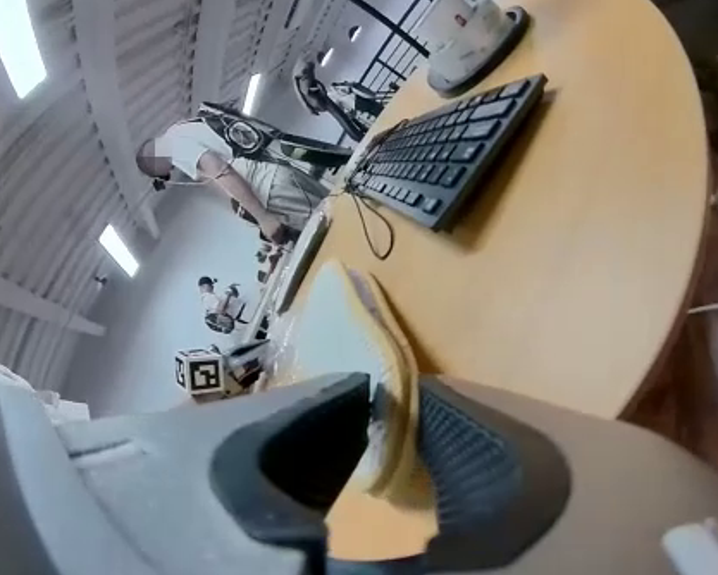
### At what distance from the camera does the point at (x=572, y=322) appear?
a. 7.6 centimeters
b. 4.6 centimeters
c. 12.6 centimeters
a.

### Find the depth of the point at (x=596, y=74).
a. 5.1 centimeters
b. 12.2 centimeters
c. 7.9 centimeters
c.

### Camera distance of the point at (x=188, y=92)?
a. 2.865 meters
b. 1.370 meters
a.

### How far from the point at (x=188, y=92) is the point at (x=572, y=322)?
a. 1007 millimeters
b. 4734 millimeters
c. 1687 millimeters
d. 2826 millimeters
b.

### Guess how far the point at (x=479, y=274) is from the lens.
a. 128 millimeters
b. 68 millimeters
a.

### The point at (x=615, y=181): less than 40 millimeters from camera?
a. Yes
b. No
b.

